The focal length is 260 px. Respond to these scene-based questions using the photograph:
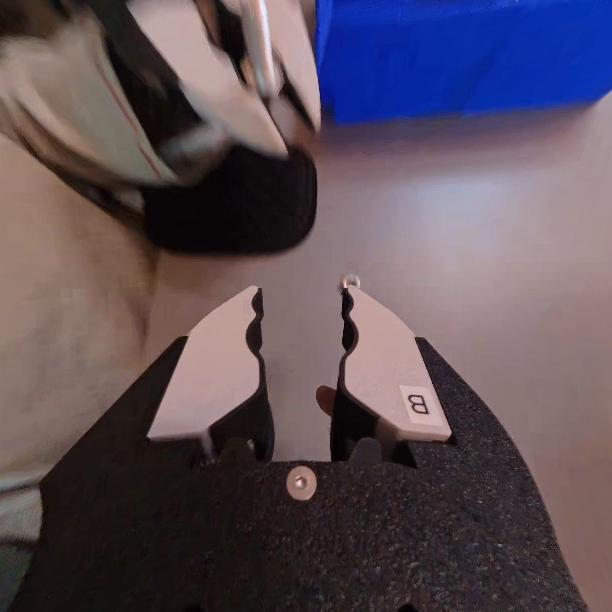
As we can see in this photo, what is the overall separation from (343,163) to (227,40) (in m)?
0.153

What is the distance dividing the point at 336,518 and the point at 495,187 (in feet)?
1.043

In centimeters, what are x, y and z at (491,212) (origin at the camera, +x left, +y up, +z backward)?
(-18.1, 9.1, -25.0)

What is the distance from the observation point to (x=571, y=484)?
206mm

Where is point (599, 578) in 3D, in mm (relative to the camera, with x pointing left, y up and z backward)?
(-223, -207, -195)

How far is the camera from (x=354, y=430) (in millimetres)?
73

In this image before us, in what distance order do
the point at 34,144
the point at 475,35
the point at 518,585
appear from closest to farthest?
the point at 518,585 → the point at 475,35 → the point at 34,144

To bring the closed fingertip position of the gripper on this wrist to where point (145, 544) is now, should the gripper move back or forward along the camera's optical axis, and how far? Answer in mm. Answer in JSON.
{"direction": "back", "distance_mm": 102}

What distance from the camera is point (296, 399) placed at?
23.8 cm

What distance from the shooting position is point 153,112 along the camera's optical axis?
21.2 cm

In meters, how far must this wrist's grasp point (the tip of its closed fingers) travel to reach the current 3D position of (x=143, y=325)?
0.207

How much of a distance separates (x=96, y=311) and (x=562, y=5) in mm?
419

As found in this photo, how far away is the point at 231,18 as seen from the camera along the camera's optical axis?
0.424 ft

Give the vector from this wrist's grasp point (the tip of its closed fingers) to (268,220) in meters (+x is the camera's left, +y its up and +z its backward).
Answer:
(0.035, 0.076, -0.108)

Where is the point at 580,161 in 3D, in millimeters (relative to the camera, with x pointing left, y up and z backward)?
(-268, 141, -250)

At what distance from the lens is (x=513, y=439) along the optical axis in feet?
0.706

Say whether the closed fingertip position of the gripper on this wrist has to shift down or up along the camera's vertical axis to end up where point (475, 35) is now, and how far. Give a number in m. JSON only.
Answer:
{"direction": "up", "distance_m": 0.198}

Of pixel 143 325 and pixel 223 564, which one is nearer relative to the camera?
pixel 223 564

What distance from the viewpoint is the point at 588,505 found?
20.3cm

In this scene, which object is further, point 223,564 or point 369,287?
point 369,287

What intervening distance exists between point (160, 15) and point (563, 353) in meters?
0.355

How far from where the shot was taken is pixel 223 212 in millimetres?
258

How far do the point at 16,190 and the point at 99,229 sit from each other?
56 millimetres

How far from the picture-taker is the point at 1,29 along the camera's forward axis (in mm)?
1115

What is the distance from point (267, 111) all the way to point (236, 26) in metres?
0.053

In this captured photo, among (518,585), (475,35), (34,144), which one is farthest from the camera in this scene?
(34,144)
